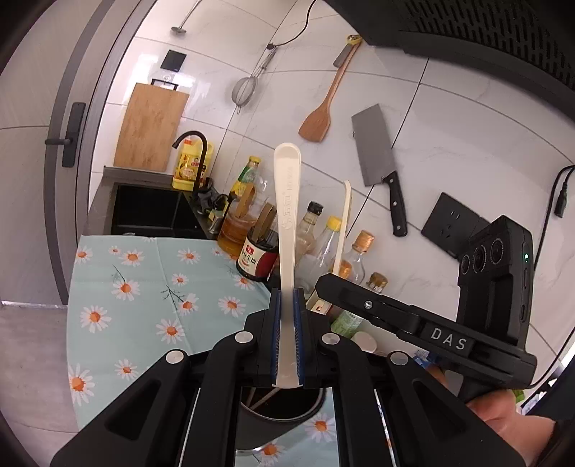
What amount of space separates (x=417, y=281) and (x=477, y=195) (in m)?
0.20

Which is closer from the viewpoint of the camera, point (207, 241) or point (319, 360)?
point (319, 360)

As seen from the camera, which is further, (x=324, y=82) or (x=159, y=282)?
(x=324, y=82)

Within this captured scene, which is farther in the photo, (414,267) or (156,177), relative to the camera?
(156,177)

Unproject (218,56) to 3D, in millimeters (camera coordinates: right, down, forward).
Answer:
(-307, -803, 685)

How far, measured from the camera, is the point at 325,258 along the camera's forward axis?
466 mm

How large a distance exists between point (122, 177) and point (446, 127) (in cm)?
109.8

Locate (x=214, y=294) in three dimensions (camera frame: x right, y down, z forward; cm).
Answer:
(-16.4, 12.1, 46.3)

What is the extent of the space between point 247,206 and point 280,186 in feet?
1.61

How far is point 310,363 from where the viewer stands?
7.1 cm

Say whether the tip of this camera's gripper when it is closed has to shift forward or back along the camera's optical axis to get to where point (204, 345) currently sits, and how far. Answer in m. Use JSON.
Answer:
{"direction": "forward", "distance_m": 0.206}

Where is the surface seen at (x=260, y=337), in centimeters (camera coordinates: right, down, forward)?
(-1.2, 4.0, 8.4)

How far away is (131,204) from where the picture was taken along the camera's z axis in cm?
76.7

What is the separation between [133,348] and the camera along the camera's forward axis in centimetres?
25.7

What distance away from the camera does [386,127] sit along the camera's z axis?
0.39m

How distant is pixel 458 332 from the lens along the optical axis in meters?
0.07

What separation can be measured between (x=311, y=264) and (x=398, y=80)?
1.578 feet

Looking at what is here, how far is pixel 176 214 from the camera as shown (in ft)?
3.05

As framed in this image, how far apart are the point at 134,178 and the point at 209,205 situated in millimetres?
390

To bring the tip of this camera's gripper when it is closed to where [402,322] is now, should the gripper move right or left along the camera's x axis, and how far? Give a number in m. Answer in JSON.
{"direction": "right", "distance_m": 0.062}

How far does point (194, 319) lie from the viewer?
37.9 cm

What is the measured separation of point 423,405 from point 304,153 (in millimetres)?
608

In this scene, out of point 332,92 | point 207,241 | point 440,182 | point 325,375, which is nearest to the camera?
point 325,375

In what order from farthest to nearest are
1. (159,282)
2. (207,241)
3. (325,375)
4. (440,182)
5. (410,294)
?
1. (207,241)
2. (159,282)
3. (410,294)
4. (440,182)
5. (325,375)

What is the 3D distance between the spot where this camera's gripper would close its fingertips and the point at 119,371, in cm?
30.5

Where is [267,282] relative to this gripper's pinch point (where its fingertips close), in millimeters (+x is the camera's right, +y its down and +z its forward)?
(-53, 73, 421)

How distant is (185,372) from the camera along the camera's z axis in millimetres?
61
